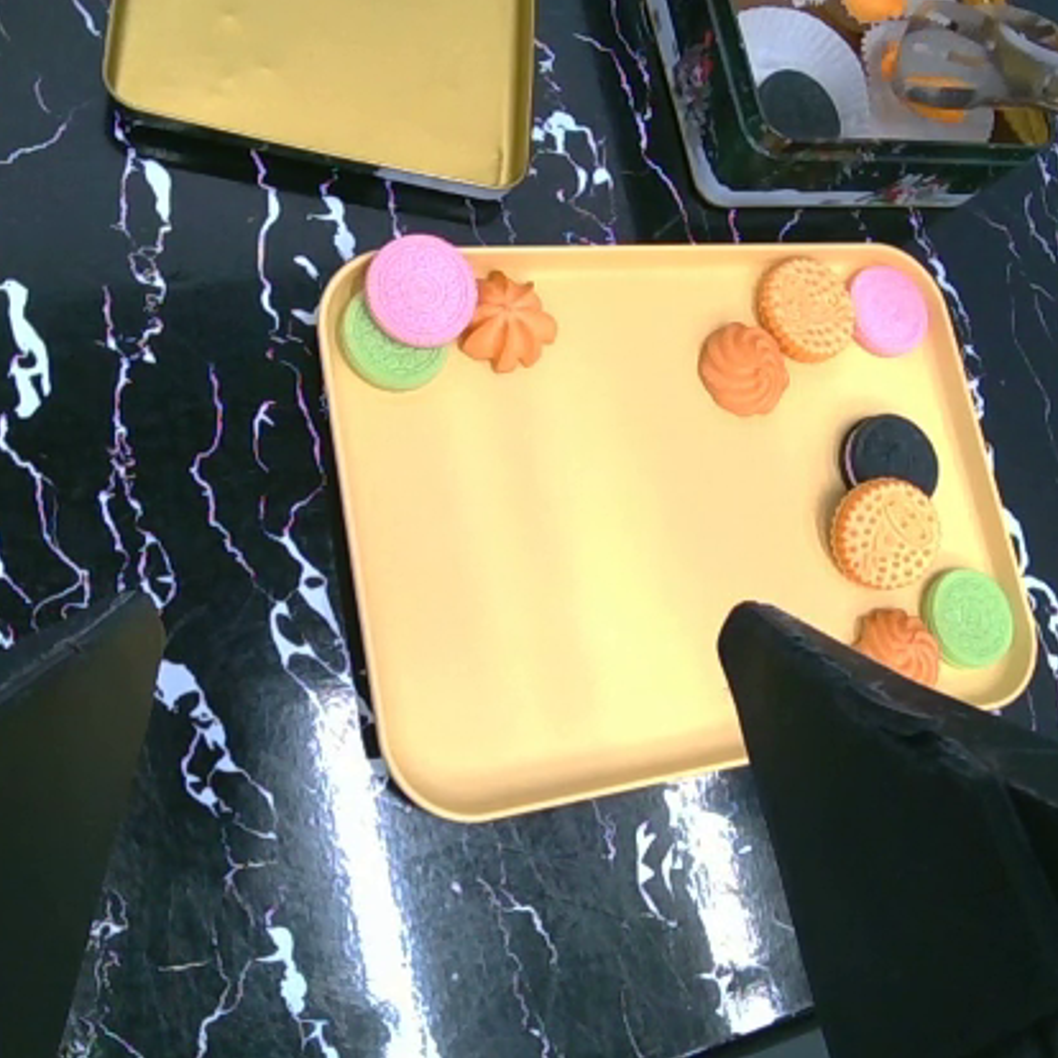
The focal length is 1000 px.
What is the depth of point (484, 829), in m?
0.365
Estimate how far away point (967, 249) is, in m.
0.512
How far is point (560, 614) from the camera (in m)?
0.391
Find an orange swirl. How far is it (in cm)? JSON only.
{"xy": [744, 374], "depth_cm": 43.0}
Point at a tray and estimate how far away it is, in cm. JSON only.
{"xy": [563, 522], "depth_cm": 40.1}
